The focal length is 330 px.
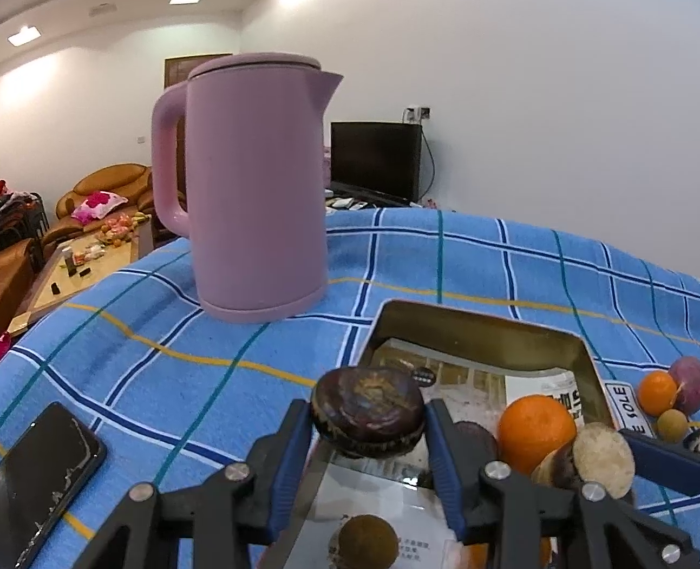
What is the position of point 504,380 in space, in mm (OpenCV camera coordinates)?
(113, 68, 215)

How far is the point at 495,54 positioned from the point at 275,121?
1.601 m

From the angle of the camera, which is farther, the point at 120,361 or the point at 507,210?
the point at 507,210

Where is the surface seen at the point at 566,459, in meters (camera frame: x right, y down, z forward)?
(0.079, 0.062, 0.089)

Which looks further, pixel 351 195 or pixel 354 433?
pixel 351 195

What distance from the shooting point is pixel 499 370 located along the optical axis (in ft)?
0.737

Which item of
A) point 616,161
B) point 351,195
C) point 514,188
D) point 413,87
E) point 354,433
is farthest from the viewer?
point 351,195

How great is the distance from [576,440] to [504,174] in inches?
62.45

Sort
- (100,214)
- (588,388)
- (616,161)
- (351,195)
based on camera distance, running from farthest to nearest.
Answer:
(100,214), (351,195), (616,161), (588,388)

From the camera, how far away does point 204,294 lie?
29.2cm

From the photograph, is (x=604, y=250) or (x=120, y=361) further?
(x=604, y=250)

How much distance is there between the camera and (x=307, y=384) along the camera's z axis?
0.702 feet

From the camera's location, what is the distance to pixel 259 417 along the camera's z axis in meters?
0.183

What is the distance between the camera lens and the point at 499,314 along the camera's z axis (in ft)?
1.001

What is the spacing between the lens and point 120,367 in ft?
0.686

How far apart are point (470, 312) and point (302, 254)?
15.1cm

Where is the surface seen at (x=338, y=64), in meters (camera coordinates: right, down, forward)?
(-0.109, -1.640, 2.064)

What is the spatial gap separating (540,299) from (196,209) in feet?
1.144

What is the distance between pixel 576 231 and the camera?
1191 millimetres

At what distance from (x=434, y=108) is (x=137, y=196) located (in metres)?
2.900

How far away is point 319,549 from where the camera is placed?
0.113m

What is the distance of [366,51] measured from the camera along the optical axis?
6.011 ft

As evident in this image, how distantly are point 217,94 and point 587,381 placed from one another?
0.332m
